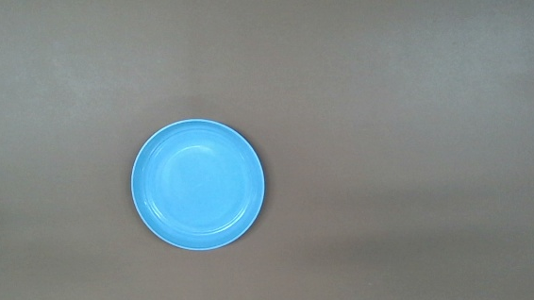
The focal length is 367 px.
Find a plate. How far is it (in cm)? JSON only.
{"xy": [198, 184], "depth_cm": 56.6}
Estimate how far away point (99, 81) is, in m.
0.541
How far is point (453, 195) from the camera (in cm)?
56.7
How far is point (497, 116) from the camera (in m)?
0.543
